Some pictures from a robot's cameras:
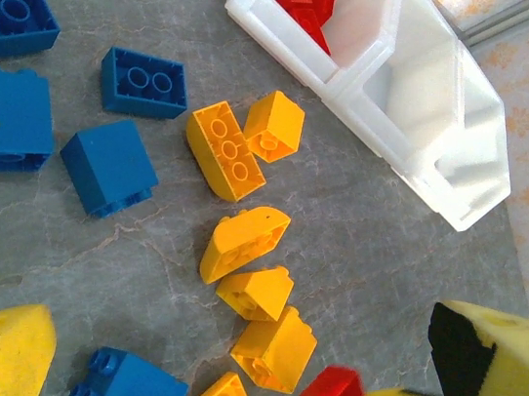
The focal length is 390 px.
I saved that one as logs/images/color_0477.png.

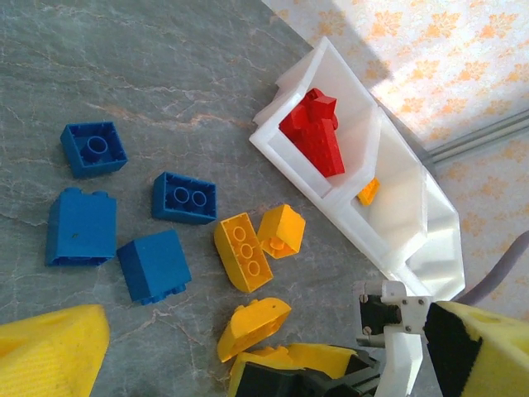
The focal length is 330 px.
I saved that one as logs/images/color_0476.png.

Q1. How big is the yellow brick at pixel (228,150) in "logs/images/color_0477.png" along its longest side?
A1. Roughly 6 cm.

